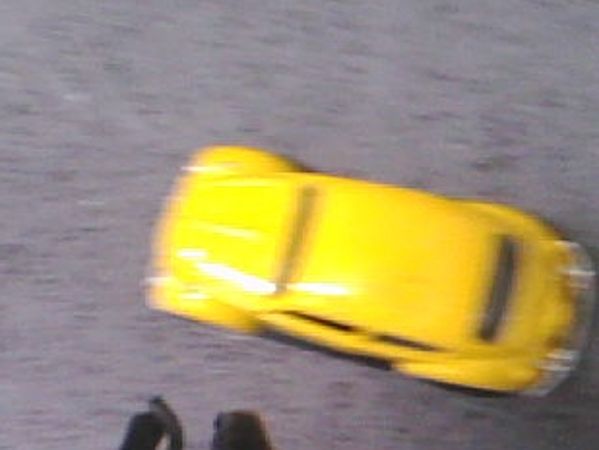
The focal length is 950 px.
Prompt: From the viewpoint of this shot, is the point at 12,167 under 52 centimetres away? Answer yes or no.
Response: Yes

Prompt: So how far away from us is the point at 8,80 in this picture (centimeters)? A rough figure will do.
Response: 28

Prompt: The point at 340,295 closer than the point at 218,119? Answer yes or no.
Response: Yes

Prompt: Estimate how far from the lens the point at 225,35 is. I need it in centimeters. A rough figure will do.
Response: 28

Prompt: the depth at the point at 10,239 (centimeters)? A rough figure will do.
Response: 27

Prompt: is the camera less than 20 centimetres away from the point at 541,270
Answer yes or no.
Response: No

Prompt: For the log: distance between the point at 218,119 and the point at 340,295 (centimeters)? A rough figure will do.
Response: 7

